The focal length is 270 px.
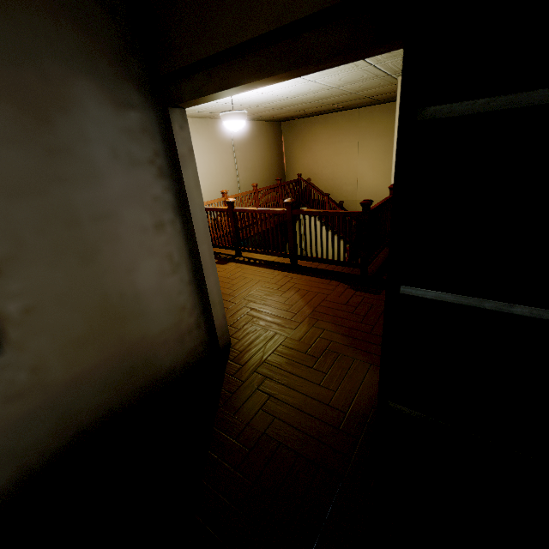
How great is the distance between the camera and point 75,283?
5.44 feet

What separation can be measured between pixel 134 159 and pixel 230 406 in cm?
190

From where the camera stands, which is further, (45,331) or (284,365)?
(284,365)

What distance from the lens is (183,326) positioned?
7.79 ft

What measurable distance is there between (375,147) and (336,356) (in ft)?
27.1

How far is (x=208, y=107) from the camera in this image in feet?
19.5

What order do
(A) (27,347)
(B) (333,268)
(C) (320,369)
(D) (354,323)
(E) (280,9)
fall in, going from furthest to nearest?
(B) (333,268) > (D) (354,323) > (C) (320,369) > (A) (27,347) > (E) (280,9)

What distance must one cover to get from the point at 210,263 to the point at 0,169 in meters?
1.40

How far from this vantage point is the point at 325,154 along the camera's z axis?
9.69 m

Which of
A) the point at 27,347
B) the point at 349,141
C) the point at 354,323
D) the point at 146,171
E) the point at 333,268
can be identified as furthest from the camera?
the point at 349,141

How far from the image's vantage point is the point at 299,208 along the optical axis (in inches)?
367

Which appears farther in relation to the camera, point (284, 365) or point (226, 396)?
point (284, 365)

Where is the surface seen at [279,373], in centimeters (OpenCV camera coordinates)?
(4, 86, 239)

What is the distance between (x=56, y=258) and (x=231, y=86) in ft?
4.56

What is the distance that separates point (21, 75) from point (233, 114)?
11.5 feet

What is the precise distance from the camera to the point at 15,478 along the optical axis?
5.13ft

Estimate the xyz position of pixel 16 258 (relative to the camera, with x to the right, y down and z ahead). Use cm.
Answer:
(-133, -8, 142)

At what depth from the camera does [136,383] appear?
210cm

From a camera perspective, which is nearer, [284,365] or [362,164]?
[284,365]

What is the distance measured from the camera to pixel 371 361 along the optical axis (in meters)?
2.42

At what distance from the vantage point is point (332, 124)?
918 centimetres

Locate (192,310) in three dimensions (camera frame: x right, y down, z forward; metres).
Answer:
(-0.73, 0.32, 2.43)

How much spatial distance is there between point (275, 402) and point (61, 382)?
142cm
